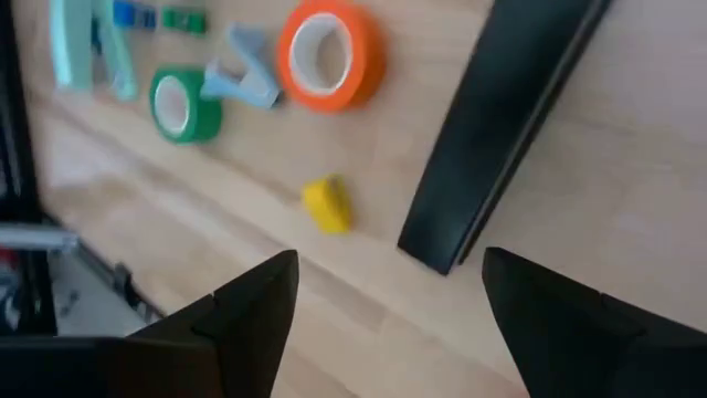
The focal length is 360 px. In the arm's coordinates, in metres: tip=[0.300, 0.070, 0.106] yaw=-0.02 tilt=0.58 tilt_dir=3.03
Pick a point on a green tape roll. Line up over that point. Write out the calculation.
Green tape roll: at (185, 114)
Spot straight below the gripper: (458, 206)
Offset right in the image ≈ -0.224 m
Offset up in the image ≈ 0.031 m
Image right, in the arm's axes = (cos(yaw), sin(yaw)) = (cos(-0.02), sin(-0.02)) = (1.000, -0.020)
Image up, in the arm's axes = (-sin(yaw), cos(yaw)) = (0.020, 1.000)
Move = offset right × image right + offset up × image up = -0.224 × (1.000, -0.020) + 0.031 × (0.020, 1.000) = (-0.223, 0.035) m
Goal = tip + move = (0.300, 0.070) + (-0.223, 0.035) = (0.077, 0.105) m
Length of the move = √((-0.223)² + 0.035²) = 0.226 m
Lined up already (within 0.02 m)? 0.226 ≥ 0.02, so no
